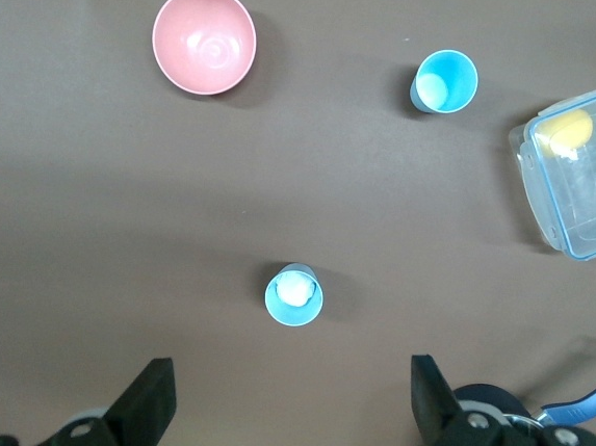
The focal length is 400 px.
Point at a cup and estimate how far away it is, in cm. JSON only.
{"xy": [444, 87], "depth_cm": 56.4}
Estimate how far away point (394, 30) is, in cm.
56.1
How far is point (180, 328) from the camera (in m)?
0.622
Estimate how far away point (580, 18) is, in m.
0.557
